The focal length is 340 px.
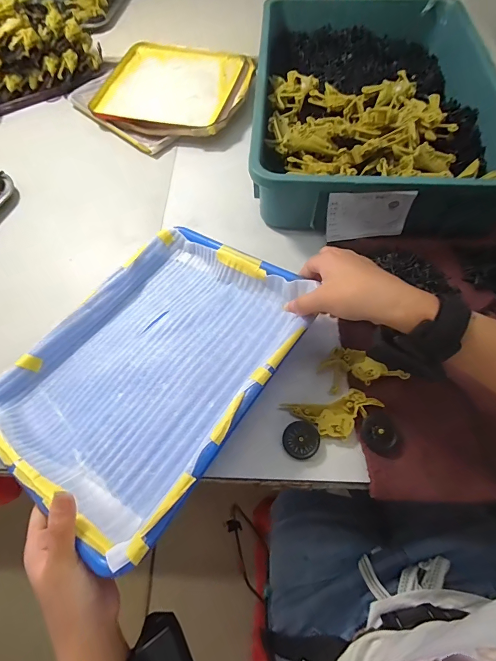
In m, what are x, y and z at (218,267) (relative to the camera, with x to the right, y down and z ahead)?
(-0.039, -0.083, 0.450)

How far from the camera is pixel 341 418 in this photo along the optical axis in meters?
0.370

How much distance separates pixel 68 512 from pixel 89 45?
83.6cm

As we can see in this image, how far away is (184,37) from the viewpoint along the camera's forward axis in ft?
2.801

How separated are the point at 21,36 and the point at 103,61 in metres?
0.143

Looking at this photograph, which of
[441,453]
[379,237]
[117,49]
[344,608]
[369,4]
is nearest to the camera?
[441,453]

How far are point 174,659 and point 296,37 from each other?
95.8 centimetres

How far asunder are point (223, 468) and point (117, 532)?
0.378 feet

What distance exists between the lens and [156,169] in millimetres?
577

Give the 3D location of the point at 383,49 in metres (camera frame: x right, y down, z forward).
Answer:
(0.266, -0.551, 0.668)

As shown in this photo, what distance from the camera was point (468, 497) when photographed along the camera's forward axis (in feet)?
1.124

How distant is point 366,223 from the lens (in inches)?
18.76

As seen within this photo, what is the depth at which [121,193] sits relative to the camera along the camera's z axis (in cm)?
56.3

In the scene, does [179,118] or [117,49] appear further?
[117,49]

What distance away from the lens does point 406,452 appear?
1.205ft

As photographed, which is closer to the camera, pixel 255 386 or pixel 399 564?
pixel 255 386

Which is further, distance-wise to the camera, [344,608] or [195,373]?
[344,608]

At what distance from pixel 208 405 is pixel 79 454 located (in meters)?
0.137

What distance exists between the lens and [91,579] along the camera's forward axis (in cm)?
27.1

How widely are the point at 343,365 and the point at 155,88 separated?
63.5 cm

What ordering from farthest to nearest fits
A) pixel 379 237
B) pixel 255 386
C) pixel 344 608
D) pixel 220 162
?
1. pixel 220 162
2. pixel 379 237
3. pixel 344 608
4. pixel 255 386

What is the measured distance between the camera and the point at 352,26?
2.235 ft

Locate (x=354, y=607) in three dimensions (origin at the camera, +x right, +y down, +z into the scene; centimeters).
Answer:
(12.6, 33.0, 40.5)
